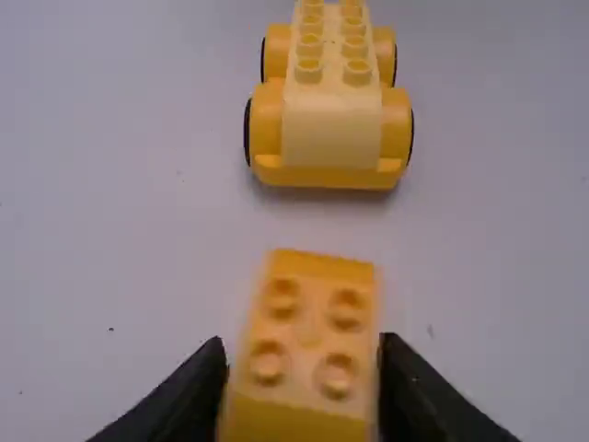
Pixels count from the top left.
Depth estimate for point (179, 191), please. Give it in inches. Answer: About 5.5 inches
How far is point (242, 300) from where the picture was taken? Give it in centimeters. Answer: About 11.3 centimeters
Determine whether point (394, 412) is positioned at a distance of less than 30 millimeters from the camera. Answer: Nope
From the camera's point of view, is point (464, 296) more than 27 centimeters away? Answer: Nope
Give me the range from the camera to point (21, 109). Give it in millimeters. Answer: About 168 millimeters
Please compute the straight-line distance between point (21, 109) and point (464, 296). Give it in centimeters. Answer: About 20.8 centimeters
